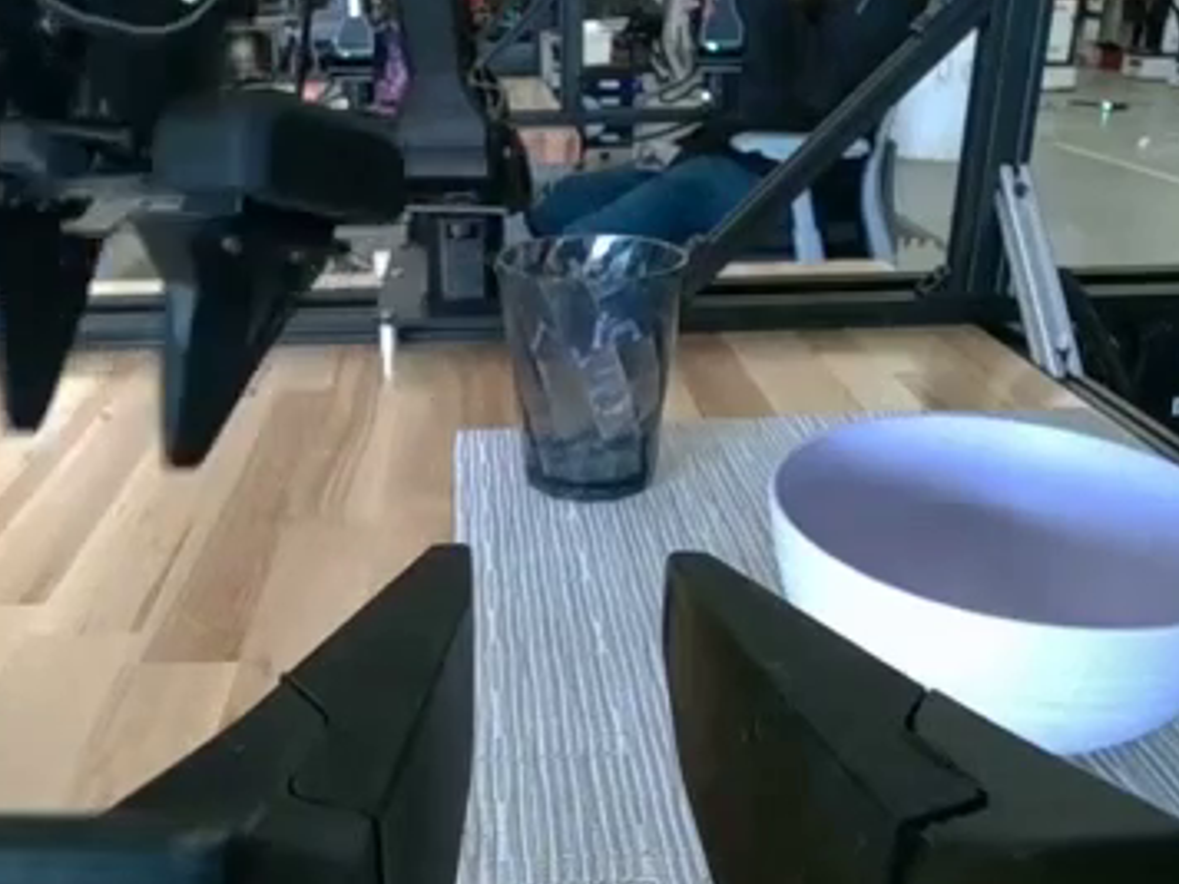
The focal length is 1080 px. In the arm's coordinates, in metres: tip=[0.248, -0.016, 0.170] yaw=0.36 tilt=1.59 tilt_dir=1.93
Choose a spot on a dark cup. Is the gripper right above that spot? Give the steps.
Dark cup: pixel (591, 289)
Spot straight below the gripper: below the image
Gap right in the image ≈ 0.033 m
Gap up in the image ≈ 0.399 m
Image right, in the arm's axes = (cos(yaw), sin(yaw)) = (cos(0.36), sin(0.36)) = (0.936, 0.352)
Image up, in the arm's axes = (-sin(yaw), cos(yaw)) = (-0.352, 0.936)
Move = gap right × image right + gap up × image up = 0.033 × (0.936, 0.352) + 0.399 × (-0.352, 0.936) = (-0.110, 0.385) m
Target = tip + move = (0.248, -0.016) + (-0.110, 0.385) = (0.138, 0.369) m
Length of the move = √((-0.110)² + 0.385²) = 0.400 m
Lined up (within 0.02 m)? 0.400 ≥ 0.02, so no
